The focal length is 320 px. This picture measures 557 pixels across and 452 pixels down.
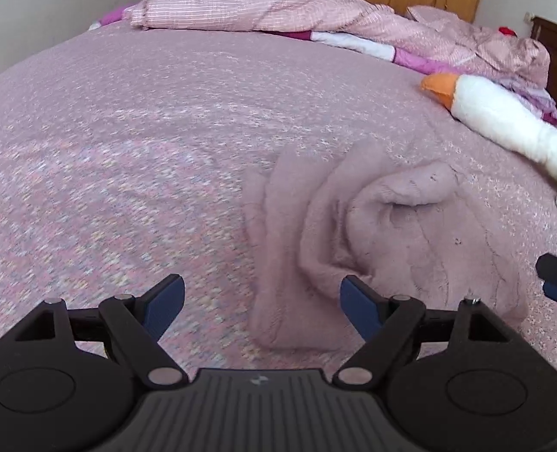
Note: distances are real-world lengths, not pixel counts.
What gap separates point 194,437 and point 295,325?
179mm

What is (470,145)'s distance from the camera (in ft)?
1.732

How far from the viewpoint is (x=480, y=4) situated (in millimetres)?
1907

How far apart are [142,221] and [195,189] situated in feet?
0.217

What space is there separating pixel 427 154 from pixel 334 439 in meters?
0.492

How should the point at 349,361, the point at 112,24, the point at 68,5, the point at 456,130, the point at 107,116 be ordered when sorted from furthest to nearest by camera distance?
the point at 68,5 > the point at 112,24 > the point at 456,130 > the point at 107,116 > the point at 349,361

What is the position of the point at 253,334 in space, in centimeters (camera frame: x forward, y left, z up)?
(21.1, 1.7, -7.5)

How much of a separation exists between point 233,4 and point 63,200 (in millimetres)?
822

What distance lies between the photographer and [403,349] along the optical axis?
7.4cm

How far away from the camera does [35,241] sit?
22.1 cm

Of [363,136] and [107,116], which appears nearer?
[107,116]

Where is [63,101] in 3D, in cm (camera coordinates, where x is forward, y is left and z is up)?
(39.2, 33.6, 19.1)

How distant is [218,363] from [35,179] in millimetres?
270

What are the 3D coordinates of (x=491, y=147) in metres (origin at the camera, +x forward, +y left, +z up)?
(0.554, -0.452, 0.156)

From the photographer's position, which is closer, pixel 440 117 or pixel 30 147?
pixel 30 147

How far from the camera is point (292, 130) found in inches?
16.75

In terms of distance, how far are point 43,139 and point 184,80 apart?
0.267 m

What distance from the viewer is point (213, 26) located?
79.4 cm

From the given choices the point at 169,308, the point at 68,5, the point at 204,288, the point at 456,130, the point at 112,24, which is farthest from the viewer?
the point at 68,5

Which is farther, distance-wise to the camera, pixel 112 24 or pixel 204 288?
pixel 112 24

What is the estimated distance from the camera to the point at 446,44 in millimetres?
928

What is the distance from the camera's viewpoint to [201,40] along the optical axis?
697mm

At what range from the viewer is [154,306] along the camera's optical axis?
0.106 meters
